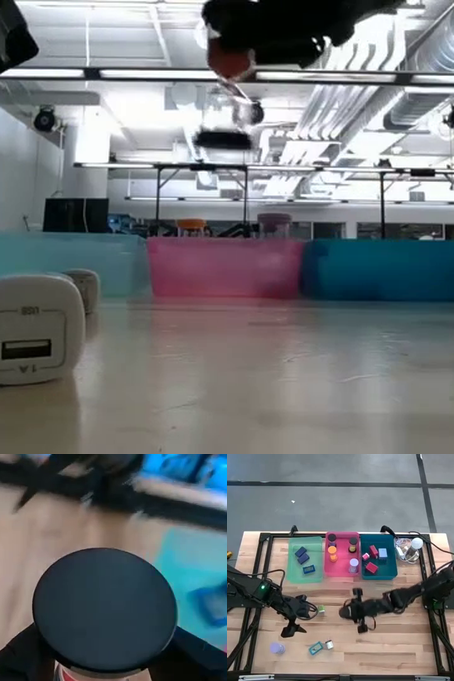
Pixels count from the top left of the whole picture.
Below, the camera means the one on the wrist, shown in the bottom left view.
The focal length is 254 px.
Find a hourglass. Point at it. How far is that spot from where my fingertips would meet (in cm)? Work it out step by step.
Where the fingertips would meet: pixel (104, 622), depth ≈ 10.9 cm
Hourglass: pixel (105, 610), depth ≈ 7.8 cm
Ahead = object depth - fingertip depth = 7.8 - 10.9 = -3.1 cm
Right of the fingertips ≈ -0.2 cm
Down from the fingertips ≈ -0.9 cm
Total distance = √(ahead² + right² + down²) = √((-3.1)² + (-0.2)² + (-0.9)²) = 3.2 cm
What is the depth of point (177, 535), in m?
0.513
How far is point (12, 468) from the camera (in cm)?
52.4
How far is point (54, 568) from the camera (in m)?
0.087
